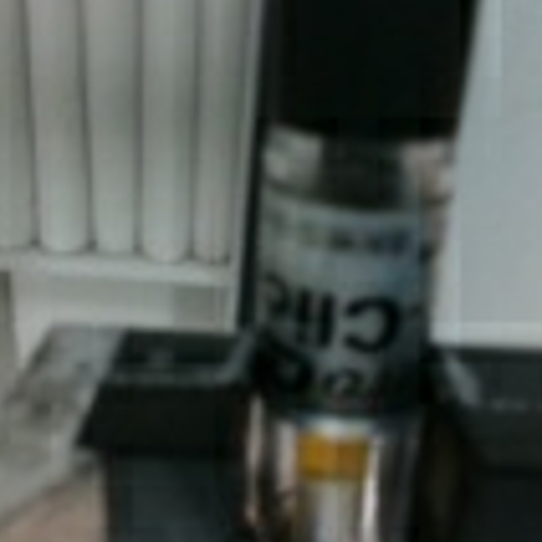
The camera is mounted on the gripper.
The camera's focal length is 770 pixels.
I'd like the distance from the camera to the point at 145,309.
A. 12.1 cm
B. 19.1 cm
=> B.
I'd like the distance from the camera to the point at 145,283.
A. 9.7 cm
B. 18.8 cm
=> B.
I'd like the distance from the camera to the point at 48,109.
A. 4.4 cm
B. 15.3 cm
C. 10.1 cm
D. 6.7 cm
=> B.
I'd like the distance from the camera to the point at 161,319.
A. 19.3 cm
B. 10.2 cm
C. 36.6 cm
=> A.
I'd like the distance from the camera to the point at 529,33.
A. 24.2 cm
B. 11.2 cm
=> A.
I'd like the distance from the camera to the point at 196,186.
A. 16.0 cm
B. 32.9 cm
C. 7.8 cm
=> A.
